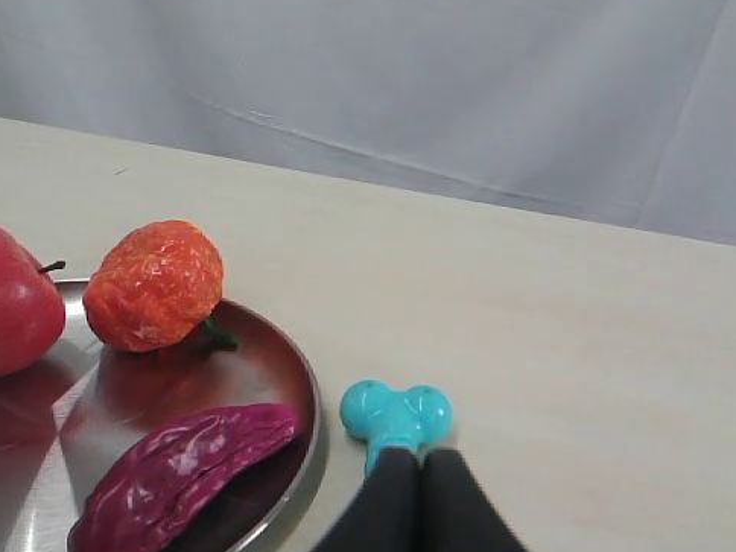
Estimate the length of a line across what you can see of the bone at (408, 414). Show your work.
Physical size ≈ 5.5 cm
Edges: (349, 433), (449, 401)
Apparent size = √((449 - 349)² + (433 - 401)²) = 105 px
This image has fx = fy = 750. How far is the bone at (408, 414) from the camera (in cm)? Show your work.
Distance from the camera = focal length · physical size / apparent size = 750 · 5.5 / 105 = 39.3 cm
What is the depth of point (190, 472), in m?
0.331
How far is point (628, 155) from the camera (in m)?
0.947
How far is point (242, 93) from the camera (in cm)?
96.0
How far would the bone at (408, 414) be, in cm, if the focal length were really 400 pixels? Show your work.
Distance from the camera = focal length · physical size / apparent size = 400 · 5.5 / 105 = 21.0 cm
